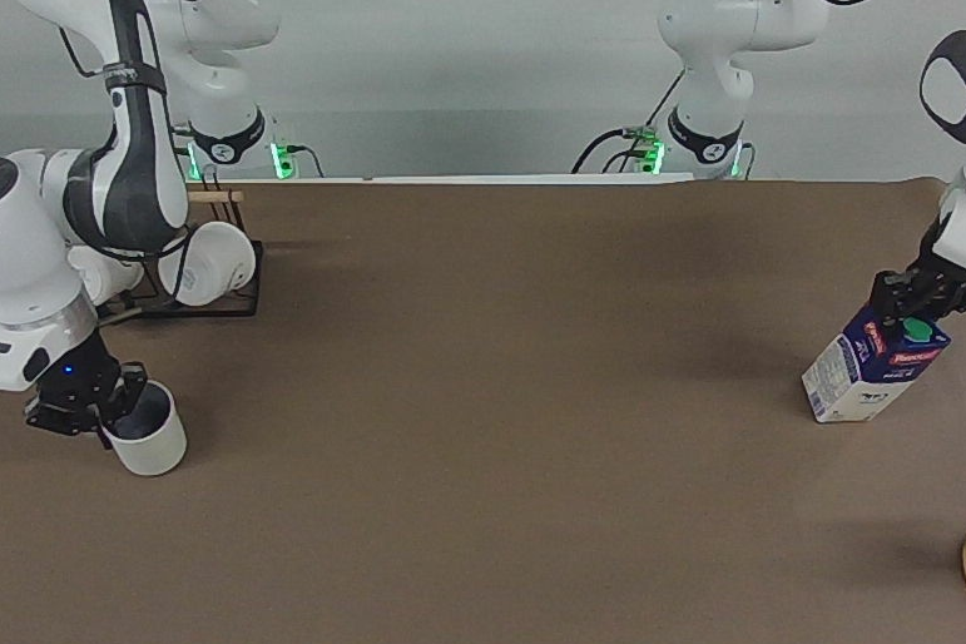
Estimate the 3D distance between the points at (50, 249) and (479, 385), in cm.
53.3
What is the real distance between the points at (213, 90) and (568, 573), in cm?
88.4
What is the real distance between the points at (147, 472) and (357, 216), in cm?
49.5
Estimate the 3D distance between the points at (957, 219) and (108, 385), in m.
0.860
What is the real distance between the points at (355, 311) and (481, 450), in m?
0.283
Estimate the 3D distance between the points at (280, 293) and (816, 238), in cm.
81.4
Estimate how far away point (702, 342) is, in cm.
107.4
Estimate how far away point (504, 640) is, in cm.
83.7
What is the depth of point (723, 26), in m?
1.116
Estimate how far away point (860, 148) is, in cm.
205.1
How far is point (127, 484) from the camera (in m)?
0.929
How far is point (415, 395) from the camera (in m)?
1.015
